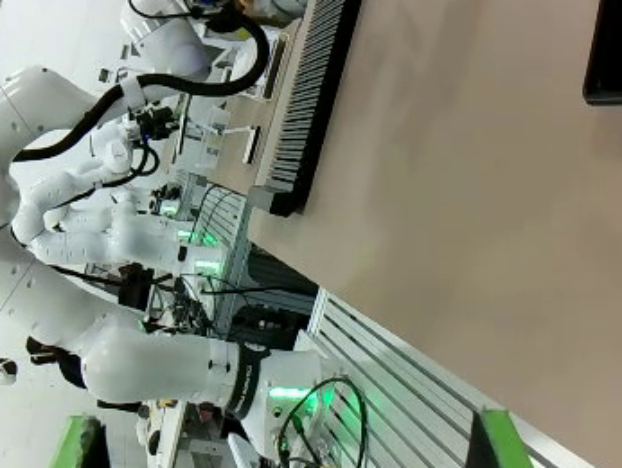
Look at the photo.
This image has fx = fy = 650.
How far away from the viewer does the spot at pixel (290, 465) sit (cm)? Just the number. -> 100.8
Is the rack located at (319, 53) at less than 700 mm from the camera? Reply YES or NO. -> NO
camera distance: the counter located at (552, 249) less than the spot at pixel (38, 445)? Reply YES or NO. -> YES
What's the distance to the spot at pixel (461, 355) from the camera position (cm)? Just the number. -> 46.0
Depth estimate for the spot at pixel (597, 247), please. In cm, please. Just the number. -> 35.1
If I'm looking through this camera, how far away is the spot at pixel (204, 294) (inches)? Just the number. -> 85.1
